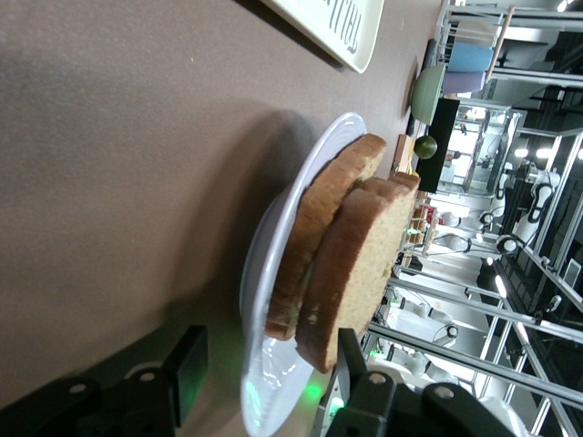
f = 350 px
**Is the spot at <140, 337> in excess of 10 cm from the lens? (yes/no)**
Yes.

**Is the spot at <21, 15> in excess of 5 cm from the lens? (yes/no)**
Yes.

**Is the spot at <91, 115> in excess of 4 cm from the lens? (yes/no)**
Yes.

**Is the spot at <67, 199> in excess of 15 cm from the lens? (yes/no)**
No.

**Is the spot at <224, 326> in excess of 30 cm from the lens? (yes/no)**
No.

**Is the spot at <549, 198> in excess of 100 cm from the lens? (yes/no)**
Yes.

